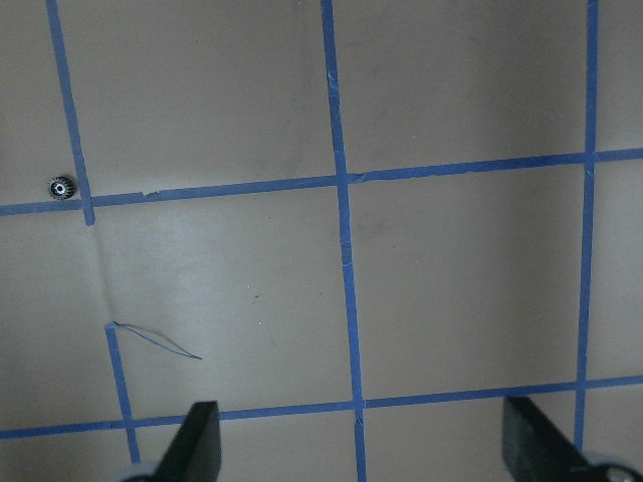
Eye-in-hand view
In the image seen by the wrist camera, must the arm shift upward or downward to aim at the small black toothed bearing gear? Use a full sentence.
To point right at the small black toothed bearing gear, the image-frame shift for the gripper is up.
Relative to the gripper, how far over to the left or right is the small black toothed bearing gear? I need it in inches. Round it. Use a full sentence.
The TCP must translate sideways to align with the small black toothed bearing gear, by 10 inches left.
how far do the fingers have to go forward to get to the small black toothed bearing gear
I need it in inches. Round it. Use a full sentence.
Ignoring sideways offset, the small black toothed bearing gear is ahead of the fingertips along the gripper's pointing direction by 11 inches.
